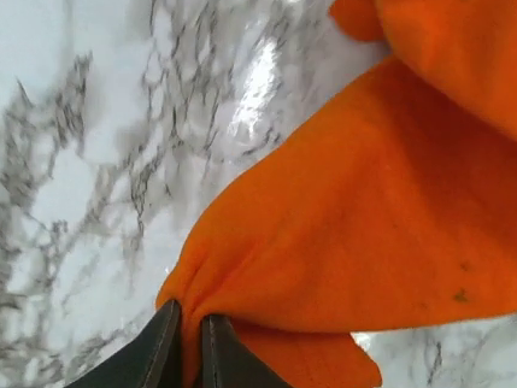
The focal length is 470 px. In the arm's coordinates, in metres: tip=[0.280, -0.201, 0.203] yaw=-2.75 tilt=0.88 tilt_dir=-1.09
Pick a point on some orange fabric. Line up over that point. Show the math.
Orange fabric: pixel (430, 199)
Spot straight below the gripper: (192, 312)
Error right in the image ≈ 0.086 m
Error up in the image ≈ 0.038 m
Image right, in the arm's axes = (cos(yaw), sin(yaw)) = (cos(-2.75), sin(-2.75)) = (-0.924, -0.382)
Image up, in the arm's axes = (-sin(yaw), cos(yaw)) = (0.382, -0.924)
Move = error right × image right + error up × image up = 0.086 × (-0.924, -0.382) + 0.038 × (0.382, -0.924) = (-0.065, -0.068) m
Target = tip + move = (0.280, -0.201) + (-0.065, -0.068) = (0.215, -0.269) m
Distance to move = √((-0.065)² + (-0.068)²) = 0.094 m
Already lined up (within 0.02 m)? 0.094 ≥ 0.02, so no
